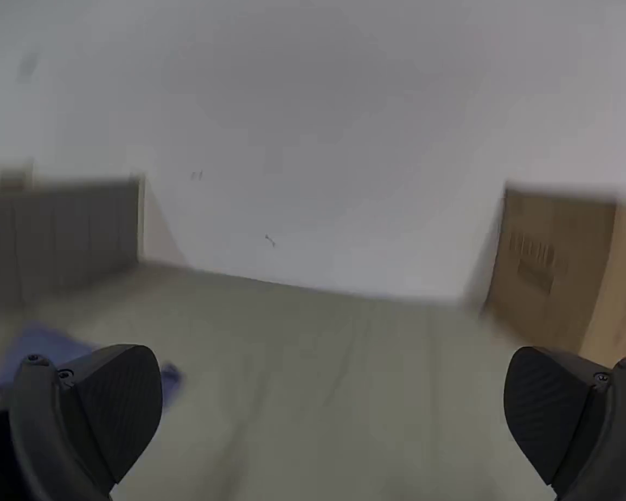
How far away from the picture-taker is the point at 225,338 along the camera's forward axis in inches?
28.31

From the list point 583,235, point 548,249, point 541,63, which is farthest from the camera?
point 541,63

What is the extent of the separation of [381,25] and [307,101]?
0.43m

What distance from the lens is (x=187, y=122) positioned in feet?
3.60

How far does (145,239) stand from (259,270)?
53.0cm

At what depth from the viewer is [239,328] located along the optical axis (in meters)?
0.78

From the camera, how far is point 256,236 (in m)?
1.20

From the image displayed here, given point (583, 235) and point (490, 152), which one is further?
point (490, 152)

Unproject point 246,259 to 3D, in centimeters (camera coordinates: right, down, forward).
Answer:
(-26.7, 3.8, 122.0)

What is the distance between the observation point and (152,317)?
710 millimetres

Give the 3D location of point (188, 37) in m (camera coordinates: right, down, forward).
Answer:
(-0.541, -0.852, 1.002)

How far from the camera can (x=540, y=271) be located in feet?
2.59

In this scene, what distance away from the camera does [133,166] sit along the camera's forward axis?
3.788ft

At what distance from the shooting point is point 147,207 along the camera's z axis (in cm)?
119.8

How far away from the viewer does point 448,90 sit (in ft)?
3.28

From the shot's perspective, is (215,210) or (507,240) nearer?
(507,240)

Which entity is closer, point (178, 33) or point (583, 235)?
point (583, 235)

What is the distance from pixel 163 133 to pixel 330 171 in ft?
2.34

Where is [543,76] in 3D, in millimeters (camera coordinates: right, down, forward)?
(1007, -718, 931)

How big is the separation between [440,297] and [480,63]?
989mm

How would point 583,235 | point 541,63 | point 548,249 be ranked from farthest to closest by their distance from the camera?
point 541,63 → point 548,249 → point 583,235

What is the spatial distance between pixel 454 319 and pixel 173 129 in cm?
134.2

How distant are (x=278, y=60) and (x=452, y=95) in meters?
0.70
